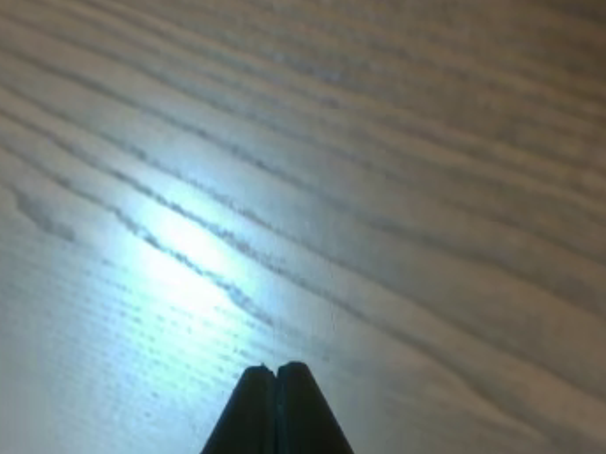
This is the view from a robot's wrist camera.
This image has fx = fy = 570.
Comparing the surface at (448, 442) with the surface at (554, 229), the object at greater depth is the surface at (448, 442).
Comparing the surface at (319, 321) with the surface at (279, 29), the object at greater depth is the surface at (319, 321).
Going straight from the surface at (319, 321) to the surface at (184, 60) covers 10 centimetres.
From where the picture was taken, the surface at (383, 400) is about 21 centimetres away.
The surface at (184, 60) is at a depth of 18 centimetres.
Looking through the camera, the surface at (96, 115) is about 20 centimetres away.
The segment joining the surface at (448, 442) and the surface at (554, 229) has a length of 9 centimetres.
